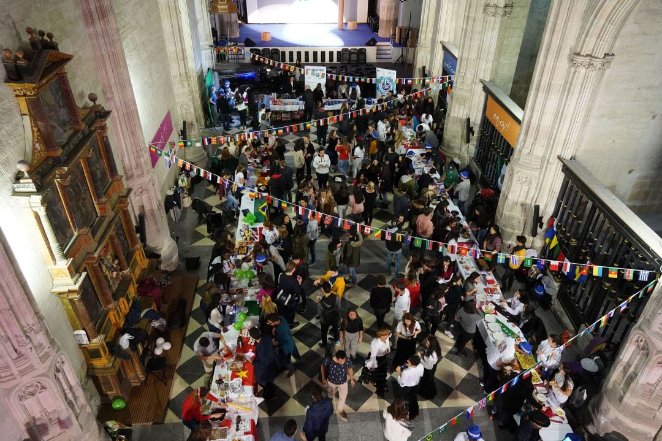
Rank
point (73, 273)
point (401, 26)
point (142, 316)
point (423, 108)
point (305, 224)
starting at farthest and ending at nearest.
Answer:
point (401, 26), point (423, 108), point (305, 224), point (142, 316), point (73, 273)

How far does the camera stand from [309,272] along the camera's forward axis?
32.9 feet

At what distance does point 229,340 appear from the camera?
7.33 m

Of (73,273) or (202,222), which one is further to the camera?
(202,222)

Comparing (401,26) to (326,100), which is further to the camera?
(401,26)

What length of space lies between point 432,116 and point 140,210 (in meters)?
10.1

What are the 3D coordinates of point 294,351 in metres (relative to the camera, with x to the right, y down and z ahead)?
(-0.58, 2.09, 7.38)

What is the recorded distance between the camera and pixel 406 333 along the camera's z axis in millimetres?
7074

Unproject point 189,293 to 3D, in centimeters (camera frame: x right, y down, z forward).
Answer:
(-283, 145, 923)

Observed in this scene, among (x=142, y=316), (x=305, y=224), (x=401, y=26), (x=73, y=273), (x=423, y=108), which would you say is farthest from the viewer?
(x=401, y=26)

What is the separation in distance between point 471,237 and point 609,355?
126 inches

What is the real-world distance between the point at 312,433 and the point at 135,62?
324 inches

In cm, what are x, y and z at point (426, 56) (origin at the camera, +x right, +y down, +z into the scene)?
(386, -659, 1866)

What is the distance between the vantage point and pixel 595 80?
8.36m

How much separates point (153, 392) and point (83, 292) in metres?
2.15

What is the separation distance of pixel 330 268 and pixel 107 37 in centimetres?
528

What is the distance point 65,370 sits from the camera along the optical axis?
5559 mm

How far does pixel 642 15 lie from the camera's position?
8.36m

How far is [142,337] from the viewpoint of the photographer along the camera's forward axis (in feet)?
23.0

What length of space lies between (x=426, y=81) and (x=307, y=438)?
14017 mm

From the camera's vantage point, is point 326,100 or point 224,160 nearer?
point 224,160

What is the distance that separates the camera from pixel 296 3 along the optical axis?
28656mm

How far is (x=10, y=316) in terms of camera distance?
4.75 m
